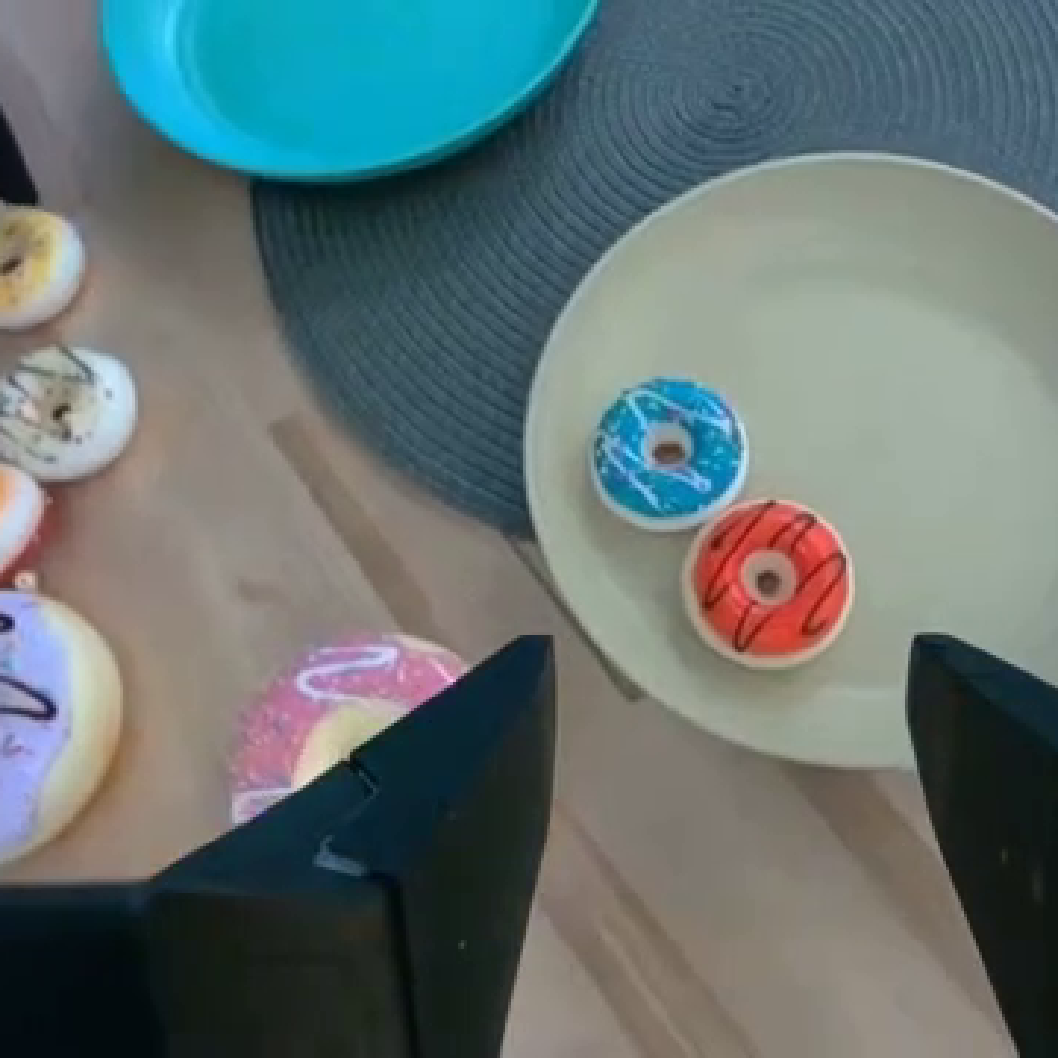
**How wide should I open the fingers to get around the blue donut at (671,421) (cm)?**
The blue donut at (671,421): about 4.8 cm.

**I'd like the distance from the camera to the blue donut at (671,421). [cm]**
About 29.8 cm.

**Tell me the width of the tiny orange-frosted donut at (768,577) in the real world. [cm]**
About 4.8 cm across.

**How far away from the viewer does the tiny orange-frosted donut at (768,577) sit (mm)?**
Maybe 277 mm.

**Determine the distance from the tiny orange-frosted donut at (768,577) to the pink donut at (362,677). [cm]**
The distance is about 12.0 cm.

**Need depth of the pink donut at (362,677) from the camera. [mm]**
274 mm or so.

